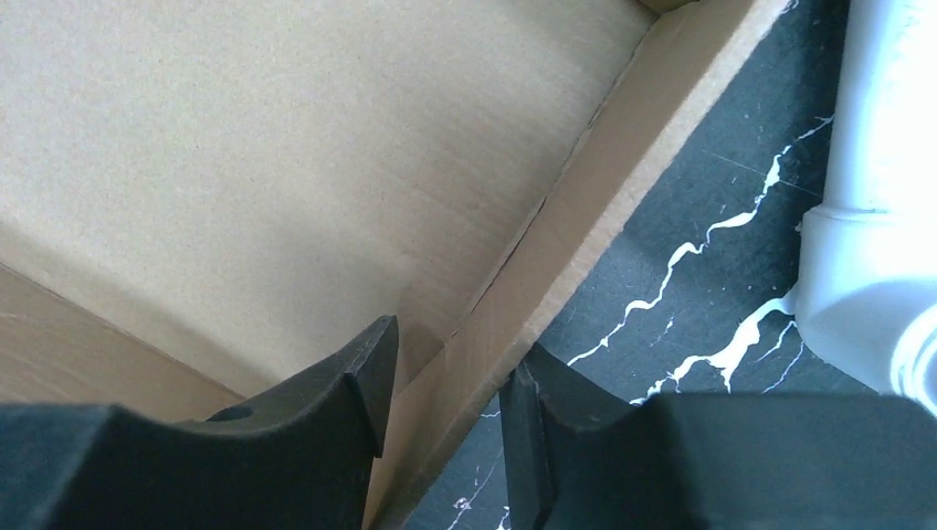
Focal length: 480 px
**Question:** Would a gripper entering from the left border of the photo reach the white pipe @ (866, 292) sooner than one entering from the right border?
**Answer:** No.

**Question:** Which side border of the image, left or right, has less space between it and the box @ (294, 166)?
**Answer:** Left.

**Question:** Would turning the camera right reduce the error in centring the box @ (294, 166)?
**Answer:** No.

